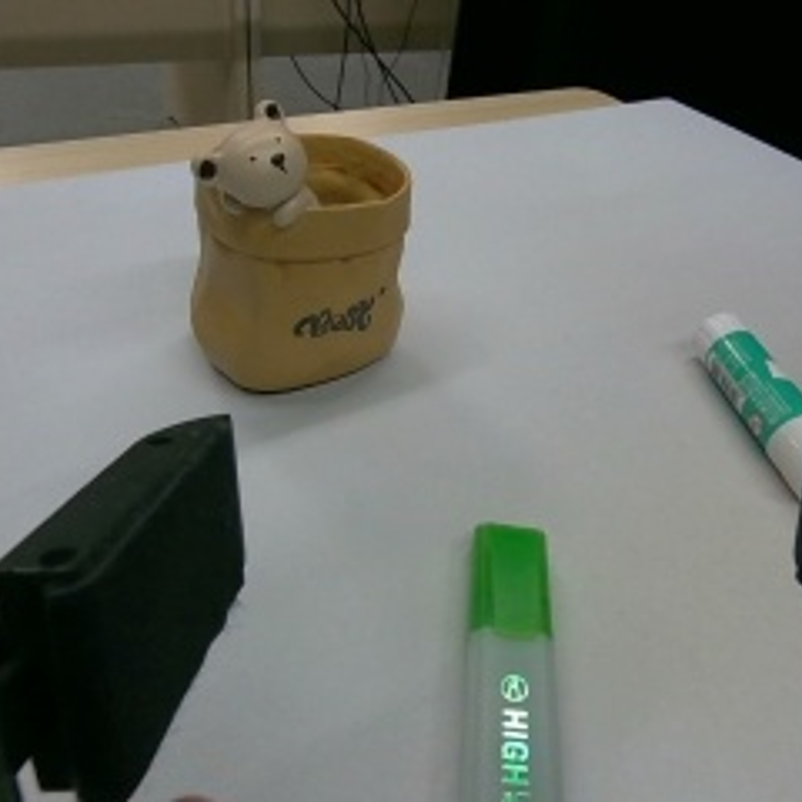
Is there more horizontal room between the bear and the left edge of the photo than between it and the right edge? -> no
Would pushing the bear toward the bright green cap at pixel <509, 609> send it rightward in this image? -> yes
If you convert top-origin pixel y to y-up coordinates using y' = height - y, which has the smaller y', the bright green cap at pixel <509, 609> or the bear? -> the bright green cap
